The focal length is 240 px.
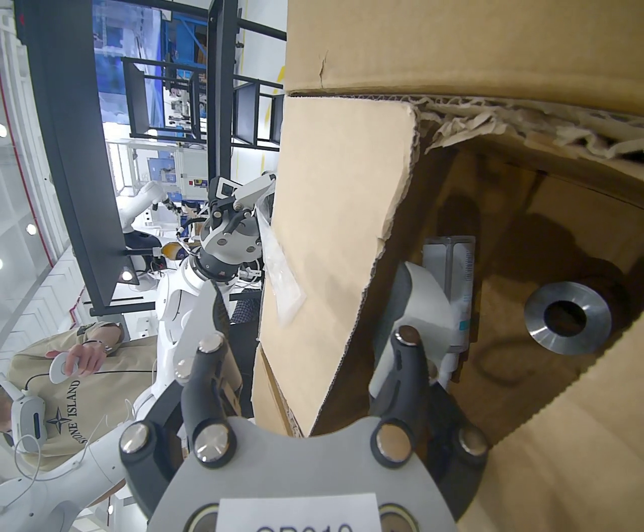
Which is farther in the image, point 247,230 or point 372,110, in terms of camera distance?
point 247,230

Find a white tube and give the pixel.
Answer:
[456, 283]

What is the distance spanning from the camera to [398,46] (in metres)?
0.067

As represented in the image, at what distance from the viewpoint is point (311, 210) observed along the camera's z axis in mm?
138

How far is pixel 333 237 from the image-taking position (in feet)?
0.403

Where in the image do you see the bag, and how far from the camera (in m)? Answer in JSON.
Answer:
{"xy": [280, 277], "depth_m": 0.184}

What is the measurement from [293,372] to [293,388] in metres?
0.015

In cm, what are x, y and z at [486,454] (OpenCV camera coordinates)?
(4.5, 5.2, 6.3)

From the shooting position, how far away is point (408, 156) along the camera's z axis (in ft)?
0.259

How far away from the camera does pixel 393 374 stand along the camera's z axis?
0.075 meters

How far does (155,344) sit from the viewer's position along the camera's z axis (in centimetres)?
77.8

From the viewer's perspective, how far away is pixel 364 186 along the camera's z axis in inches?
3.89

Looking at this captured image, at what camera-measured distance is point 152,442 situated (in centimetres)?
6.2

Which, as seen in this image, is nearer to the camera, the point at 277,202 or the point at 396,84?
the point at 396,84

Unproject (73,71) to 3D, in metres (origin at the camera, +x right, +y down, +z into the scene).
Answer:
(-0.557, -0.433, 0.474)

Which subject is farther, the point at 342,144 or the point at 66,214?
the point at 66,214

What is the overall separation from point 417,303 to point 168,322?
0.376m

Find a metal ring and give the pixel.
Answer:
[568,317]

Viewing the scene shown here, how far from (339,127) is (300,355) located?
146 millimetres

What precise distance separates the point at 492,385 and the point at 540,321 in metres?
0.091
